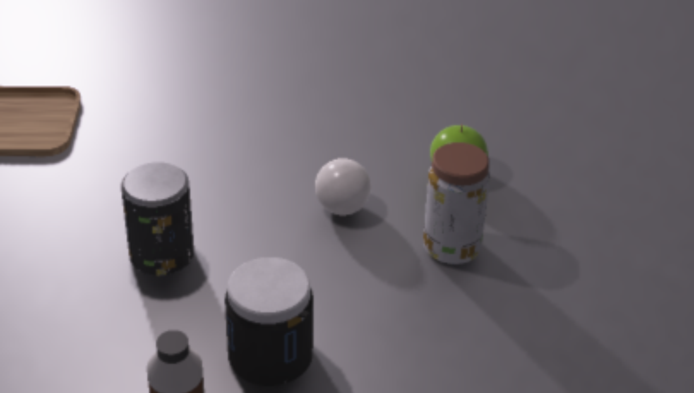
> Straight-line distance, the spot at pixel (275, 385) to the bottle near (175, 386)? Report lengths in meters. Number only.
0.13
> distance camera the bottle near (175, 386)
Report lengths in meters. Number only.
1.06
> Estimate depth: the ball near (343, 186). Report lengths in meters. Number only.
1.32
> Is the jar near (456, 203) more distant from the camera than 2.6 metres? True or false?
false
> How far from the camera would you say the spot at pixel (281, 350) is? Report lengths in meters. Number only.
1.12
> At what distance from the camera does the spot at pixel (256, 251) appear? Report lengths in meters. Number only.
1.31
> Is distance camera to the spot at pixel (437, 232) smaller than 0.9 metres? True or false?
false
